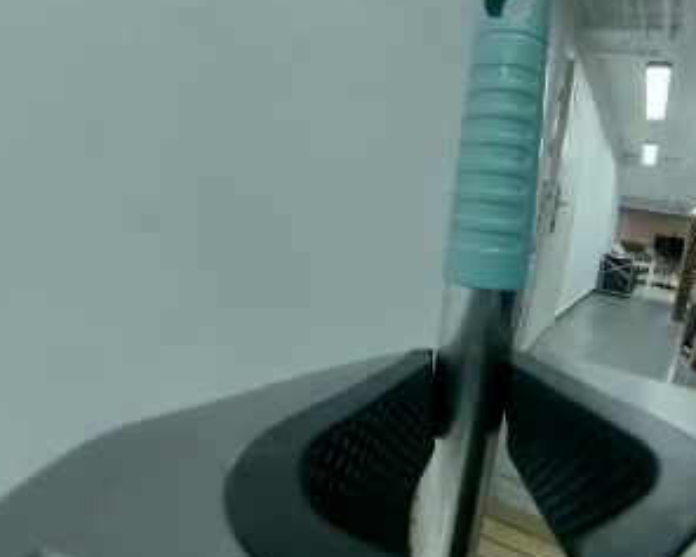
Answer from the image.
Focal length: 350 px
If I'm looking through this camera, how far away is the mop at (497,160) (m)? 0.083
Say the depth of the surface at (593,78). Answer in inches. 85.8
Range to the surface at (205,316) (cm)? 69.3
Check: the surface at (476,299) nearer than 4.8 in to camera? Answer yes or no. Yes
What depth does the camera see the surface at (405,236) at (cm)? 102.4
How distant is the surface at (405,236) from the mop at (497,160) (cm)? 95.4
